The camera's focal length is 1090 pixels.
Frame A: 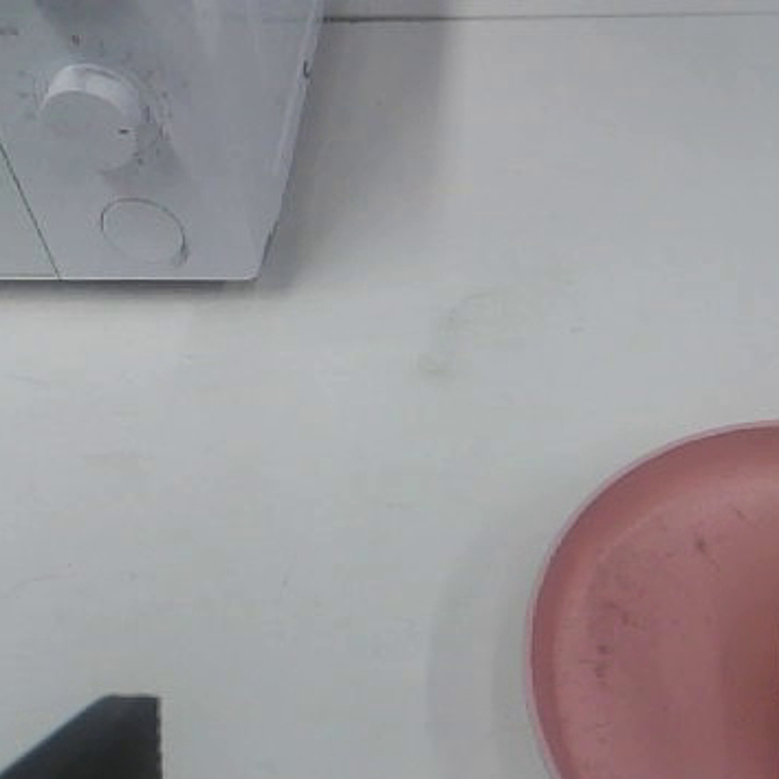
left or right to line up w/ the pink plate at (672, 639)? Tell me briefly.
Pretty sure it's right.
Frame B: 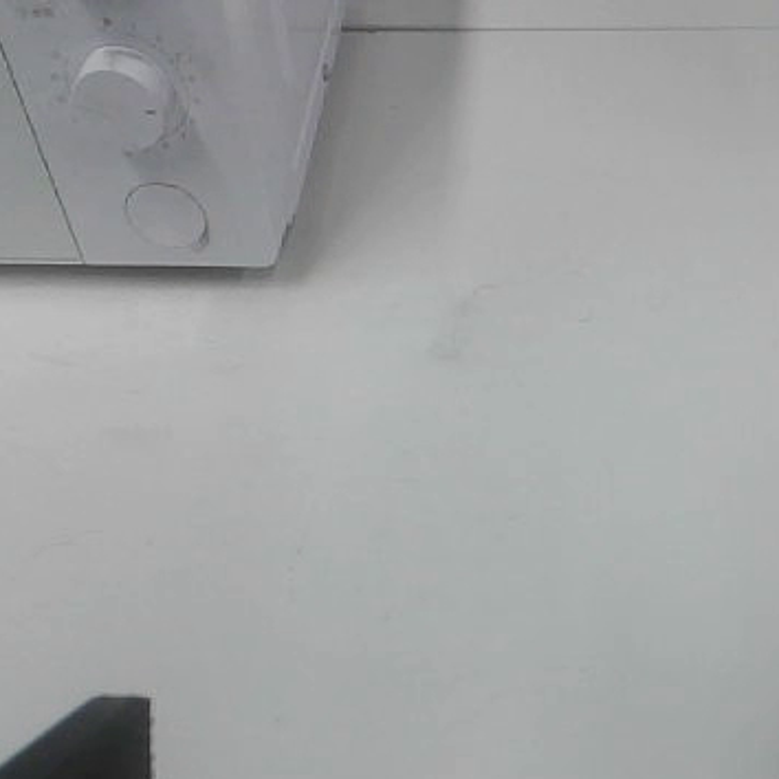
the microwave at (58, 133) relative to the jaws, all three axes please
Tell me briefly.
That's 169 millimeters left, 44 millimeters up and 396 millimeters forward.
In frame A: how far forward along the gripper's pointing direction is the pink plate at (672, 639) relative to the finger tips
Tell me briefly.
250 millimeters ahead.
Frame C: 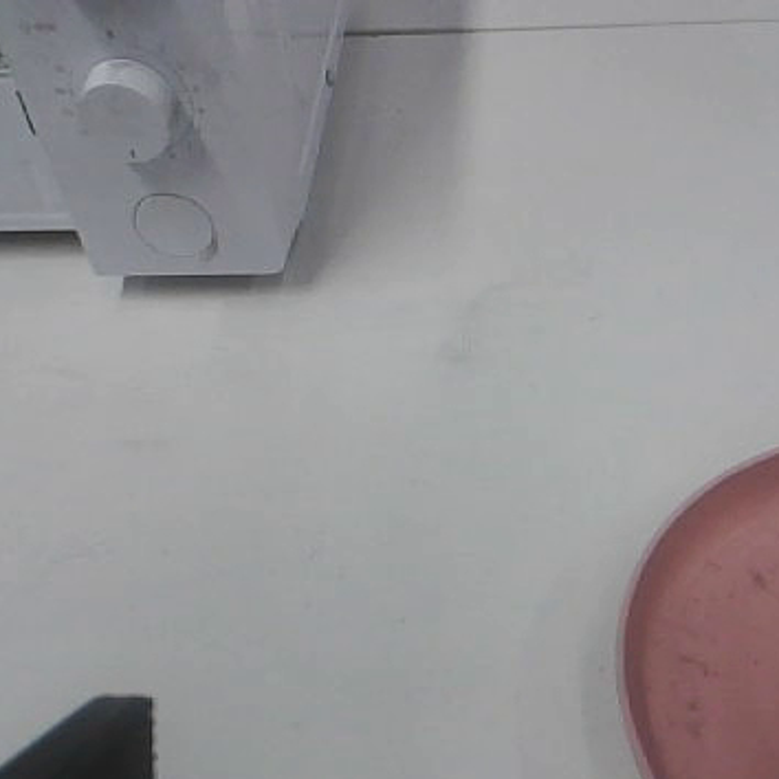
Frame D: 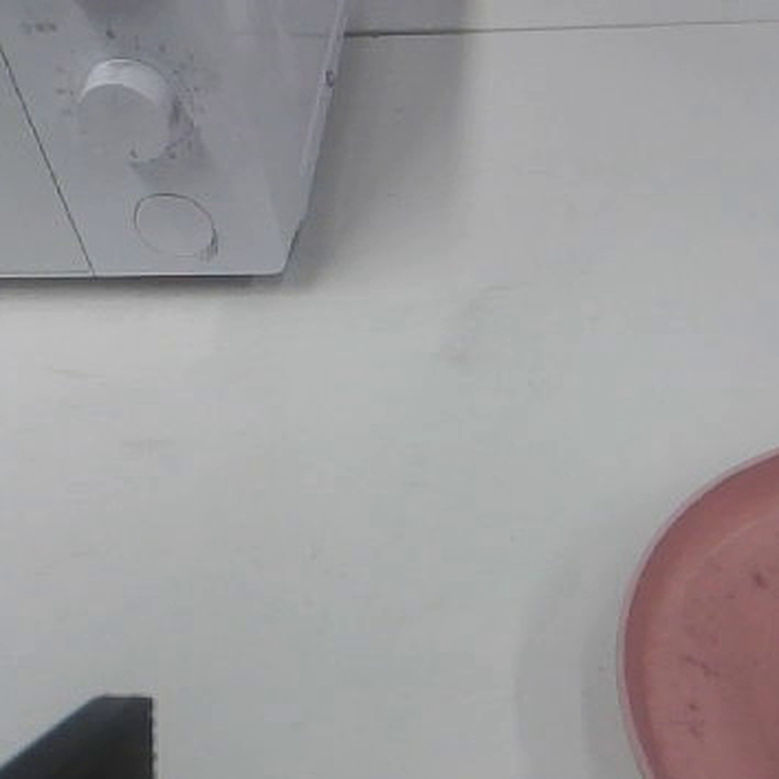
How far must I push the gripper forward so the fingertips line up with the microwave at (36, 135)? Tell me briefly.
394 millimeters from the fingertips.
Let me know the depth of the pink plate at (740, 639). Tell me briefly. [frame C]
Roughly 387 millimeters from the viewpoint.
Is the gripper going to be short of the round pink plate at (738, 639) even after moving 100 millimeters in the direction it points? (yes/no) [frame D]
Yes.
